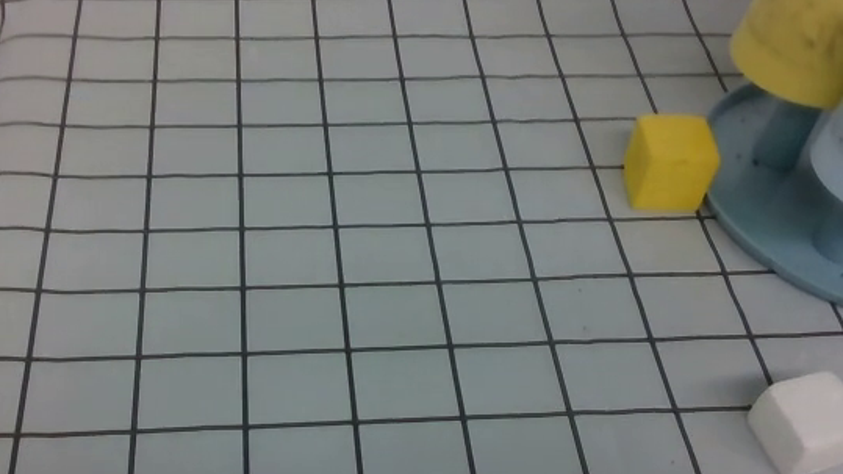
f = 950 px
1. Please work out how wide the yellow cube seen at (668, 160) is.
Roughly 0.054 m.
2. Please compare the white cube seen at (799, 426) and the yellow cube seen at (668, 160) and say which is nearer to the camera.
The white cube is closer.
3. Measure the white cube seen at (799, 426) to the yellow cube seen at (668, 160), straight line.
roughly 0.172 m
